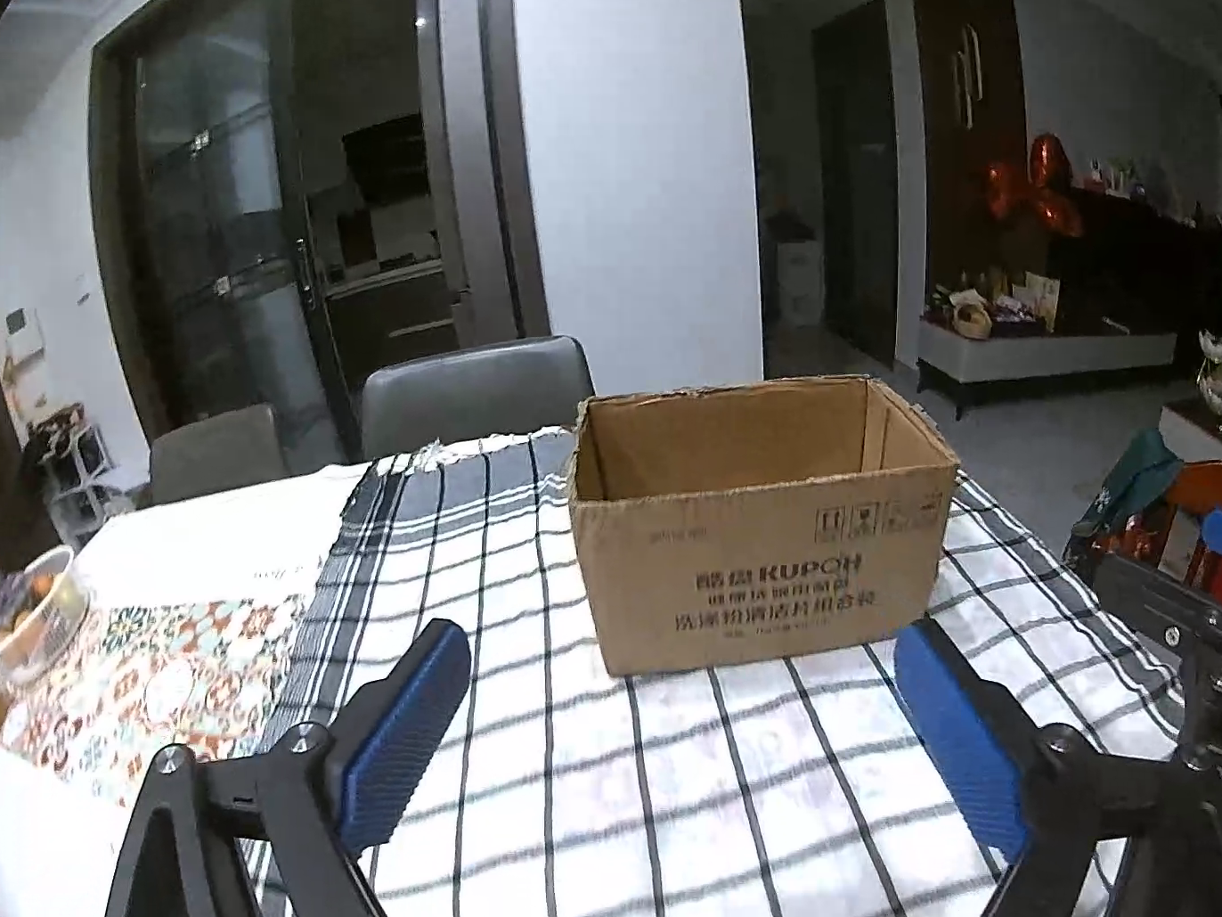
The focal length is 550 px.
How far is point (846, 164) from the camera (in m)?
2.797
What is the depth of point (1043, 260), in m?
2.142
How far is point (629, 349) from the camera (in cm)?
149.2
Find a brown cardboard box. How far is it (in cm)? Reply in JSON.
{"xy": [769, 519], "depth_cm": 29.9}
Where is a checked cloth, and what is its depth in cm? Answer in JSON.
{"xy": [725, 846], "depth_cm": 25.1}
